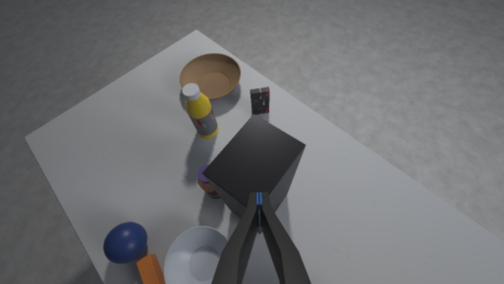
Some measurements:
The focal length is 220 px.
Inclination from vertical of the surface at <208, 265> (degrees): 90 deg
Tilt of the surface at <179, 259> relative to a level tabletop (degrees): 46 deg
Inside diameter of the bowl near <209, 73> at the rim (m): 0.15m
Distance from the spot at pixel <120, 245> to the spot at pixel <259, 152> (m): 0.29m
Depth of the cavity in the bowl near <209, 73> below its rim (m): 0.04m
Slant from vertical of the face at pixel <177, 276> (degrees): 41 deg
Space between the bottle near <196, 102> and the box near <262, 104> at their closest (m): 0.09m
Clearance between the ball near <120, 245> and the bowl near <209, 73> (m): 0.29m
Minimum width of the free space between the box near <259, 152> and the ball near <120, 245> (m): 0.15m
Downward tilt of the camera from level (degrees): 62 deg
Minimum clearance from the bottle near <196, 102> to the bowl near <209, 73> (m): 0.03m
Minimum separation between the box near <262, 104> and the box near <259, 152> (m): 0.15m
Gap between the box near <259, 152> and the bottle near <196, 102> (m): 0.14m
